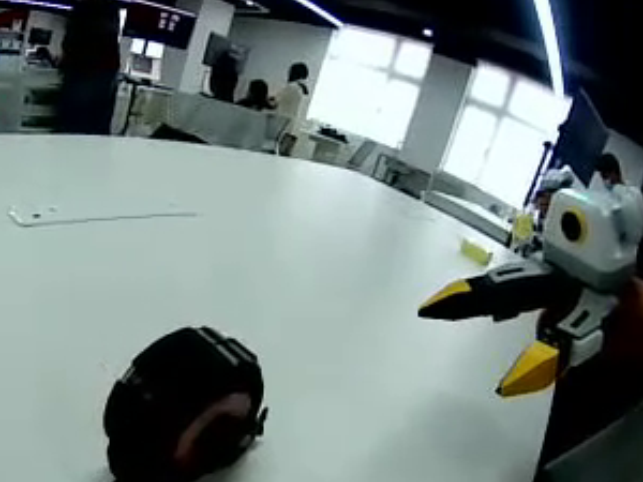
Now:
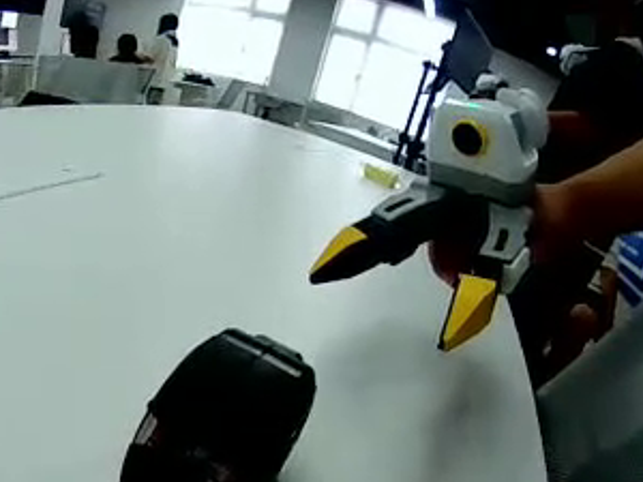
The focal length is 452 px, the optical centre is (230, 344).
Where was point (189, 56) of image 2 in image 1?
[326, 110]
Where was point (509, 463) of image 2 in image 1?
out of view
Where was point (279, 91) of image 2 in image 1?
[410, 156]
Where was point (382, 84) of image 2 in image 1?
[508, 162]
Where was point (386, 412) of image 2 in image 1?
[366, 442]
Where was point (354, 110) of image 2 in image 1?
[480, 185]
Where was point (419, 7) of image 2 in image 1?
[548, 85]
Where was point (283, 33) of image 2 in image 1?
[419, 98]
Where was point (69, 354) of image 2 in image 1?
[121, 342]
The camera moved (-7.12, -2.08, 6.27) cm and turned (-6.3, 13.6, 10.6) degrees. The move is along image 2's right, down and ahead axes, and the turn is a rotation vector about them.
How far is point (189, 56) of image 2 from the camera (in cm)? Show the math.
Match in image 1: (326, 110)
Lens distortion: too large to triangulate
Depth ≈ 549.4 cm
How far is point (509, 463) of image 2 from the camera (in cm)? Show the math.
Match in image 1: out of view, so can't triangulate
Depth ≈ 26.6 cm
